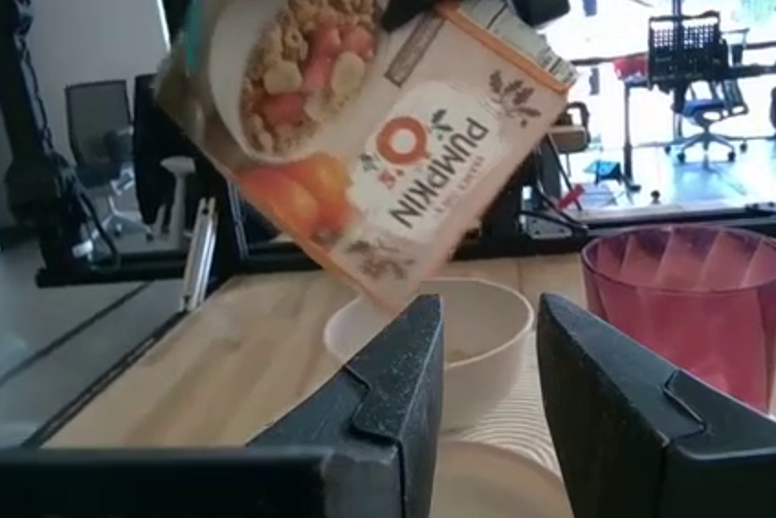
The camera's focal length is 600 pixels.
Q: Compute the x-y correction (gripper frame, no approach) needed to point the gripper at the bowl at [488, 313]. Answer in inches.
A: Right: 1 inch; down: 7 inches.
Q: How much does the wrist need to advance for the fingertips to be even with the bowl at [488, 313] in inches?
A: Approx. 13 inches.
